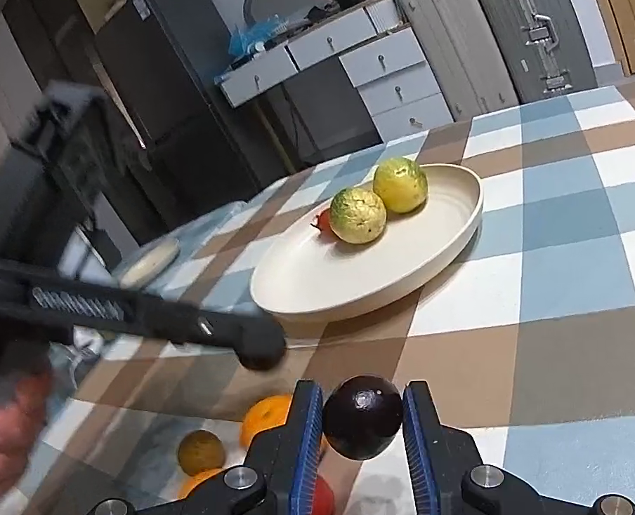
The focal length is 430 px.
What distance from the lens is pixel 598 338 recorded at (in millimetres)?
166

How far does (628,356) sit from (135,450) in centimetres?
32.2

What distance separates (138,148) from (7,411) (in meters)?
2.653

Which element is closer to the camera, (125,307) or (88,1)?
(125,307)

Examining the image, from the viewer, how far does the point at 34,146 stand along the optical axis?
6.21 inches

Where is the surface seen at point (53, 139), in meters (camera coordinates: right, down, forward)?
(-0.120, -0.055, 0.163)

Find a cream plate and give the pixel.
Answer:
[410,268]

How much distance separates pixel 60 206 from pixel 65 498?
0.813 feet

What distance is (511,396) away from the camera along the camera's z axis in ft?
0.557

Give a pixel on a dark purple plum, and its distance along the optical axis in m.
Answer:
(362,416), 0.112 m

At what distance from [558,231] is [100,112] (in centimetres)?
27.8

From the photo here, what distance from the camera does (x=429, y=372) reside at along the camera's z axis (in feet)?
0.686

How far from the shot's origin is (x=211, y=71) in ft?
6.891

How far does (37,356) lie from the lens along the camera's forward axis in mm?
166

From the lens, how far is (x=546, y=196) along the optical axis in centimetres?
28.8

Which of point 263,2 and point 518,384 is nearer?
point 518,384

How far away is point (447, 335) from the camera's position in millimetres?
224

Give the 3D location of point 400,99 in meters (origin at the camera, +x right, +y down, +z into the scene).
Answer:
(0.344, -0.690, 1.763)

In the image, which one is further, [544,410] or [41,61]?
[41,61]
